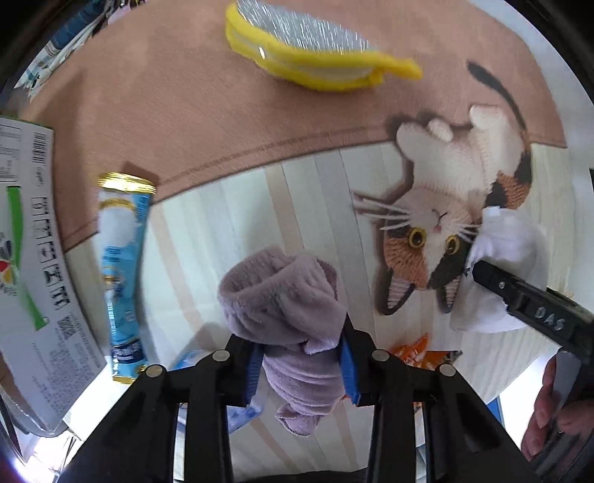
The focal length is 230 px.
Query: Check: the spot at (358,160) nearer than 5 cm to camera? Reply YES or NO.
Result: NO
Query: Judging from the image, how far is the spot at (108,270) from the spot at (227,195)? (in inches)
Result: Approximately 3.8 in
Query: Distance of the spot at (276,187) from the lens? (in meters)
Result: Approximately 0.131 m
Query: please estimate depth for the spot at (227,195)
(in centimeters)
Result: Approximately 12.9 cm
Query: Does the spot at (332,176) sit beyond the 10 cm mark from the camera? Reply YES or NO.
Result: YES
